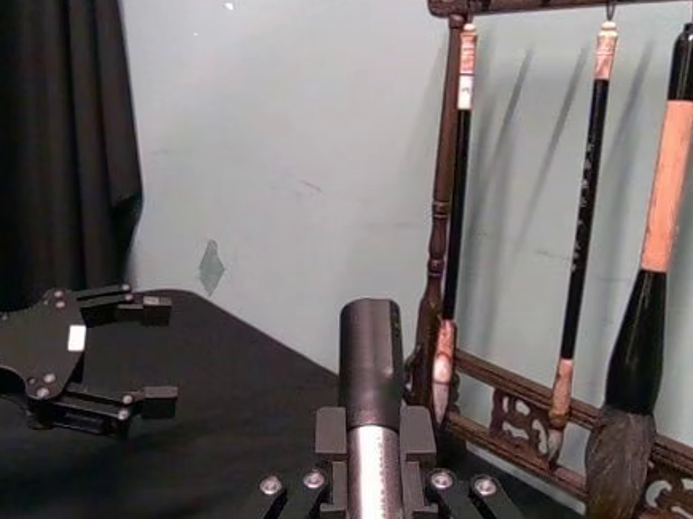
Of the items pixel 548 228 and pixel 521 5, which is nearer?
pixel 521 5

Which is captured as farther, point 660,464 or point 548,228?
point 548,228

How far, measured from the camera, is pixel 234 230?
764mm

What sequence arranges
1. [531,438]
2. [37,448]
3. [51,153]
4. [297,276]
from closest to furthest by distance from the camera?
[531,438] → [37,448] → [297,276] → [51,153]

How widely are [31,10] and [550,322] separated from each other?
81.2 centimetres

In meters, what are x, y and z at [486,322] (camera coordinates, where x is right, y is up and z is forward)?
(0.107, -0.048, 0.483)

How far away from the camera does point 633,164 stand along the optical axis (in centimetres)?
37.7

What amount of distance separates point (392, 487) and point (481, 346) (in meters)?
0.358

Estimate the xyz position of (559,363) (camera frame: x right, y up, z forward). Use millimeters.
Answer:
(120, -58, 355)

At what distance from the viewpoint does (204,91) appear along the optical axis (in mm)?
776

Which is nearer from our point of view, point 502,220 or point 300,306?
point 502,220

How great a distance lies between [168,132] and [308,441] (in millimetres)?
532

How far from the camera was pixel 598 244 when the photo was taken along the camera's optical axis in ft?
1.321

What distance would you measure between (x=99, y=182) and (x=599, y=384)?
0.774 m

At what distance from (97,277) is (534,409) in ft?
2.522

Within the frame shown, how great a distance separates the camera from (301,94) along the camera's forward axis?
62.5 cm

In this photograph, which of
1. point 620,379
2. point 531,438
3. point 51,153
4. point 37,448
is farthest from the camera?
point 51,153

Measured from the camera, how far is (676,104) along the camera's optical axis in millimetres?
284

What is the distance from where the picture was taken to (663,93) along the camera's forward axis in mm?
356

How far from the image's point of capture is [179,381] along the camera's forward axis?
1.977 ft

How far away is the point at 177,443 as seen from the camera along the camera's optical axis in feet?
1.634

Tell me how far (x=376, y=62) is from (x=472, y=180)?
145 millimetres

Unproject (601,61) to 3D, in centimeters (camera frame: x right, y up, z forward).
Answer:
(12.7, 9.9, 30.8)
